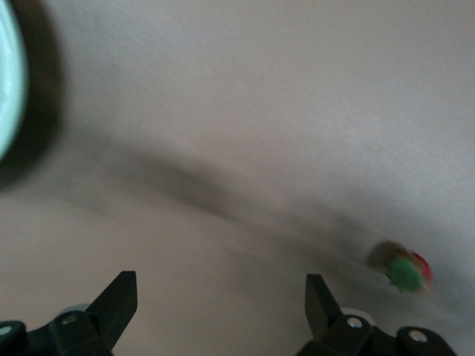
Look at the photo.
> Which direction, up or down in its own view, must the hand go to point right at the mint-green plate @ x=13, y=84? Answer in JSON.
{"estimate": "up"}
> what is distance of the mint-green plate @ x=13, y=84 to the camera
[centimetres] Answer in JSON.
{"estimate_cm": 17.6}
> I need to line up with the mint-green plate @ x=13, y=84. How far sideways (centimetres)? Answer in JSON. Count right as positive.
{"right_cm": -12.9}
